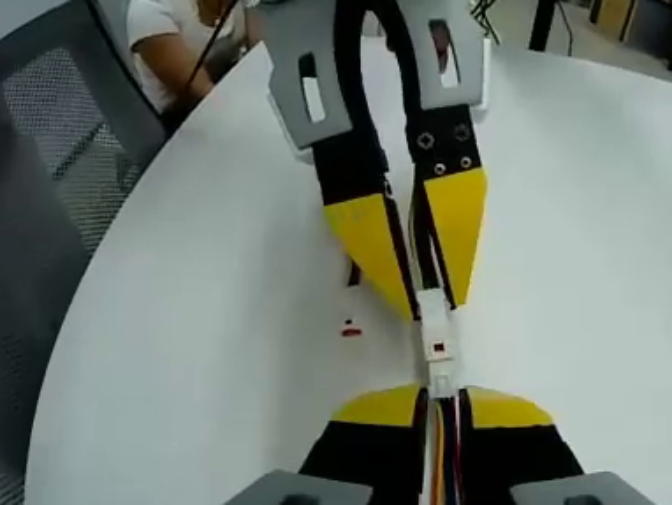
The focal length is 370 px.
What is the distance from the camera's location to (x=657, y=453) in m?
0.108

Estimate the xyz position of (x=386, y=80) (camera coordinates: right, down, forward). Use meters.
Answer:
(0.048, -0.188, 0.374)

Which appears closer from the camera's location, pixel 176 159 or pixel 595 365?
pixel 595 365

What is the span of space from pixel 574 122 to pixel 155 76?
758 mm

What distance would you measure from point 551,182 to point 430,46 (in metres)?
0.187

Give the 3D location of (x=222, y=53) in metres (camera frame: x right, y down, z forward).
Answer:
(-0.278, -0.423, 0.720)

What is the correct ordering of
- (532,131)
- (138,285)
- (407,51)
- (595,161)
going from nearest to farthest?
(407,51) < (138,285) < (595,161) < (532,131)

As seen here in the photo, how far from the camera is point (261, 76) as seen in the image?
1.331 ft

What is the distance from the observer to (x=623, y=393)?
0.134 metres

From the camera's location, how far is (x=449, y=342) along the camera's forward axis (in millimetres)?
127

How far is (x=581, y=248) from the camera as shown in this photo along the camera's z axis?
7.76 inches

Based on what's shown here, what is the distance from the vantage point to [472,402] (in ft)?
0.323

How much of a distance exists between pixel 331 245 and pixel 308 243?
0.014m

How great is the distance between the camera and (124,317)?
7.77 inches

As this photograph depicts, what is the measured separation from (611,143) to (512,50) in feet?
0.880

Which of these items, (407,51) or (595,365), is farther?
(595,365)

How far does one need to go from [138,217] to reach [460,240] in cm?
23.8

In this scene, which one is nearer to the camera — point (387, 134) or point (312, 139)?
point (312, 139)

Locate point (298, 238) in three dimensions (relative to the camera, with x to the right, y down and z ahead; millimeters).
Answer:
(-23, -8, 226)

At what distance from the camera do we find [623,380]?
0.138 m

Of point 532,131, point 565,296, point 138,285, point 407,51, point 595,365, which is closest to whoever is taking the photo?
point 407,51

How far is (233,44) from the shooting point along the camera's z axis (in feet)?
2.411

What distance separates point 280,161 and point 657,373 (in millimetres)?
290
